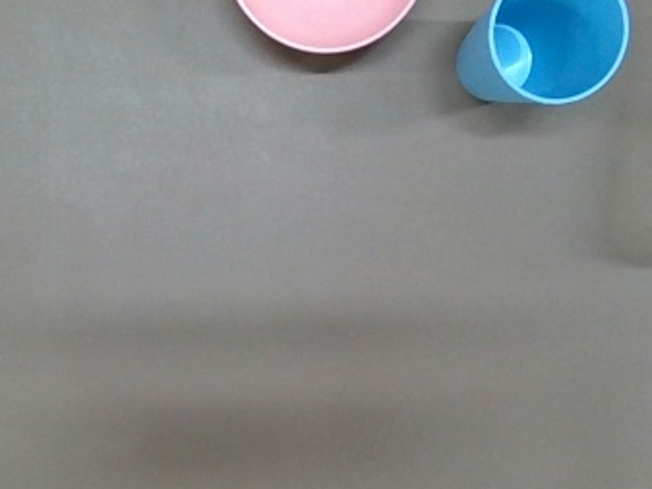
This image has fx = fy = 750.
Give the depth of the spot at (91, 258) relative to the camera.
54.2 cm

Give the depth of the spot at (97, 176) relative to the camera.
53.9 cm

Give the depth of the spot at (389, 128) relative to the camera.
56.8 cm

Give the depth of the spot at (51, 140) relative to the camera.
53.2 cm

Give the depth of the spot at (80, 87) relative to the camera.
53.3 cm

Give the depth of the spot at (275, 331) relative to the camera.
56.5 cm

